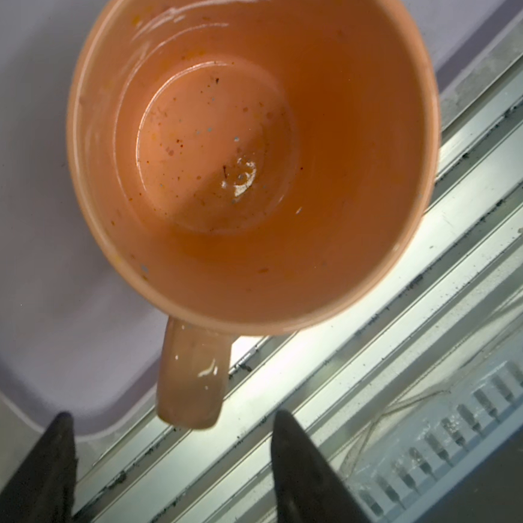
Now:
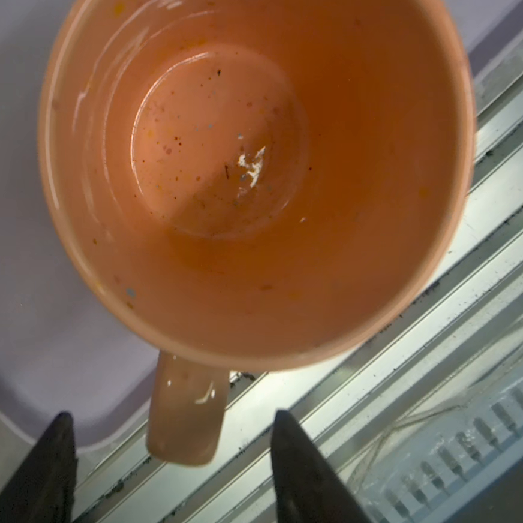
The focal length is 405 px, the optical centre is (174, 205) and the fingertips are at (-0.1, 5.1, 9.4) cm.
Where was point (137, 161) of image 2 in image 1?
[142, 162]
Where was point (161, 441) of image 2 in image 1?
[170, 407]
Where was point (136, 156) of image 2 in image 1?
[141, 157]
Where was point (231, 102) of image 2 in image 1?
[228, 107]
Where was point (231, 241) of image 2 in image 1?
[229, 235]
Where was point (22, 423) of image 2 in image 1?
[30, 412]
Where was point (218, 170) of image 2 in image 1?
[217, 170]
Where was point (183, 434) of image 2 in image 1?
[189, 399]
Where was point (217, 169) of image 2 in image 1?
[216, 169]
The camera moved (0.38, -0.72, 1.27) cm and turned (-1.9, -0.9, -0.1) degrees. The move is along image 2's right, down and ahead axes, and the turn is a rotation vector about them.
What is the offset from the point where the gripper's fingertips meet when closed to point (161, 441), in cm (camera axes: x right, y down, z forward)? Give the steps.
In image 1: (170, 407)
Lens distortion: small
Without the rotation = (170, 407) rotated by (1.9, 0.9, 0.1) degrees = (176, 390)
Shift in y = 390 - 441 = -51 px
Pixels from centre = 390 - 205 = 185 px
Depth = (focal length * move down - pixels from centre * move ahead) / shift = (405 * (-0.72) - 185 * 1.27) / (-51) = (-291.6 - 234.95) / (-51) = -526.55 / (-51) = 10.3 cm
Right of the camera ~ -0.3 cm
Down from the camera ~ 5.6 cm
Offset = (right, down, depth) - fingertips = (-0.3, 5.6, 10.3) - (-0.1, 5.1, 9.4) = (-0.2, 0.5, 0.9) cm
Between the fingers? maybe
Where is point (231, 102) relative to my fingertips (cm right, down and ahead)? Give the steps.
In image 1: (228, 107)
Lens distortion: small
Without the rotation = (228, 107) rotated by (1.9, 0.9, 0.1) degrees = (235, 93)
Shift in y = 93 - 102 = -9 px, too small to triangulate
Estimated depth ~ 13.8 cm
Right of the camera ~ 1.9 cm
Down from the camera ~ -3.3 cm
Offset = (right, down, depth) - fingertips = (1.9, -3.3, 13.8) - (-0.1, 5.1, 9.4) = (2.0, -8.4, 4.4) cm
Between the fingers? no
